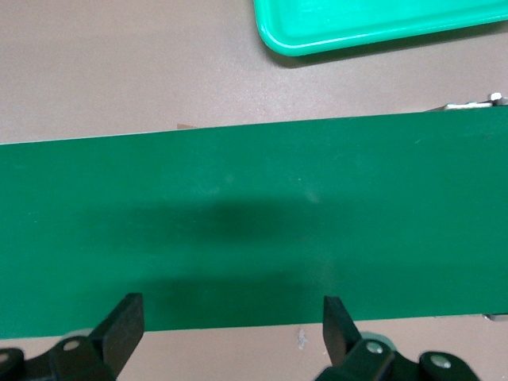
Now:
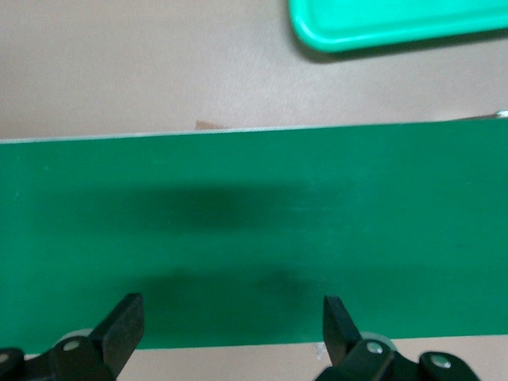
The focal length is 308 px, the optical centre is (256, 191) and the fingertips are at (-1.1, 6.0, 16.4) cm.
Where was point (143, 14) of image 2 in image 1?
[127, 30]
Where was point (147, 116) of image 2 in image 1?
[133, 121]
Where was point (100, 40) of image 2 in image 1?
[89, 54]
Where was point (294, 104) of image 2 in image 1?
[267, 105]
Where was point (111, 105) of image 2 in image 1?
[100, 111]
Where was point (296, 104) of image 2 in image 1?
[268, 105]
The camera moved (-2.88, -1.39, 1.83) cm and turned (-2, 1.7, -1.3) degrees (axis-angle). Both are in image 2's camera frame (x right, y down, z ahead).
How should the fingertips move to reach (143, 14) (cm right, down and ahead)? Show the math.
In image 1: (127, 30)
Lens distortion: small
With the camera's turn undone = (127, 30) rotated by (2, -1.7, 1.3) degrees = (117, 11)
Shift in x = 117 - 143 = -26 px
Pixels from centre = 117 - 256 = -139 px
Depth = (focal length * move right - pixels from centre * move ahead) / shift = (308 * (-2.88) - (-139) * 1.83) / (-26) = (-887.04 - (-254.37)) / (-26) = -632.67 / (-26) = 24.3 cm
Right of the camera: about -9.0 cm
Down from the camera: about -14.2 cm
Offset = (right, down, depth) - fingertips = (-9.0, -14.2, 24.3) - (-1.1, 6.0, 16.4) = (-7.9, -20.2, 7.9) cm
Would the fingertips close on that exact spot? no
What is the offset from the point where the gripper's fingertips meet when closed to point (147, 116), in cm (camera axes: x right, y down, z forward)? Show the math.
In image 1: (133, 121)
Lens distortion: small
With the camera's turn undone = (133, 121) rotated by (2, -1.7, 1.3) degrees = (123, 106)
Shift in x = 123 - 147 = -24 px
Pixels from centre = 123 - 256 = -133 px
Depth = (focal length * move right - pixels from centre * move ahead) / shift = (308 * (-2.88) - (-133) * 1.83) / (-24) = (-887.04 - (-243.39)) / (-24) = -643.65 / (-24) = 26.8 cm
Right of the camera = (x - centre x) * depth / focal length = (147 - 256) * 26.8 / 308 = -9.5 cm
Down from the camera = (y - centre y) * depth / focal length = (116 - 191) * 26.8 / 308 = -6.5 cm
Offset = (right, down, depth) - fingertips = (-9.5, -6.5, 26.8) - (-1.1, 6.0, 16.4) = (-8.4, -12.5, 10.4) cm
Would the fingertips close on that exact spot? no
